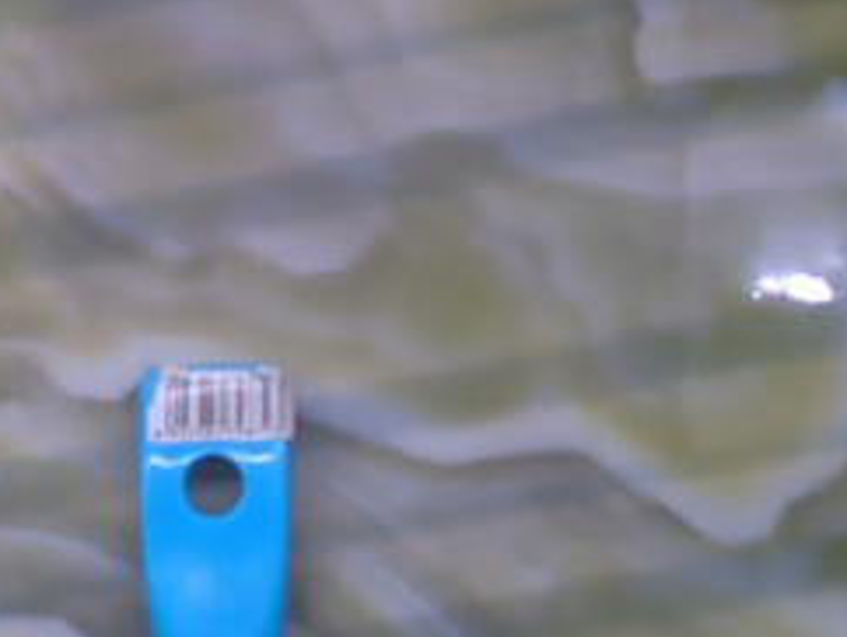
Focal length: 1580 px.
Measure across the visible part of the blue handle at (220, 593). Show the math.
Actual size ~ 1.9 cm
Edge pixels: (148, 593), (285, 593)
Apparent size = 285 - 148 = 137 px
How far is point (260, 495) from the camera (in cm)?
23.0
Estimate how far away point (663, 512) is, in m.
0.270
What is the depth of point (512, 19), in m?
0.264
